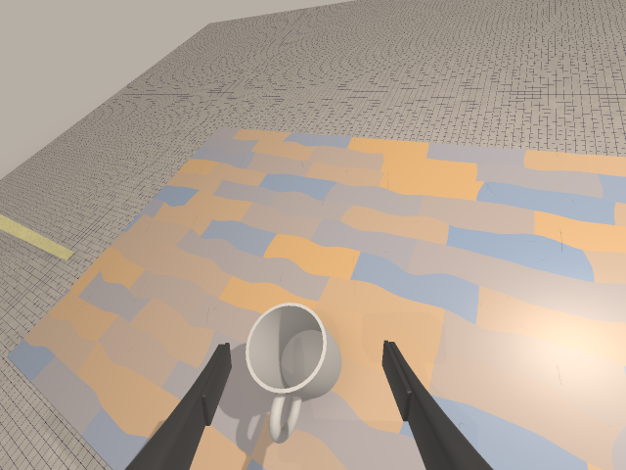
(1) How far back from the lens is the mug @ column 291, row 360 (mm)? Number only.
Solution: 308
(2) Tell me the distance from the camera to the point at column 539, row 174. (in mm) Number only.
Solution: 377
(3) Figure out whether the point at column 52, row 424 or the point at column 417, row 65 is nearer the camera.
Solution: point at column 52, row 424
(4) Less than 110 mm between the lens and the point at column 495, row 386?
Solution: No.
(5) Determine whether the point at column 284, row 316 or the point at column 184, row 162 is closer to the camera.
Solution: point at column 284, row 316
(6) Estimate the camera's range to the point at column 570, row 99. (in mm) Number only.
Solution: 1625
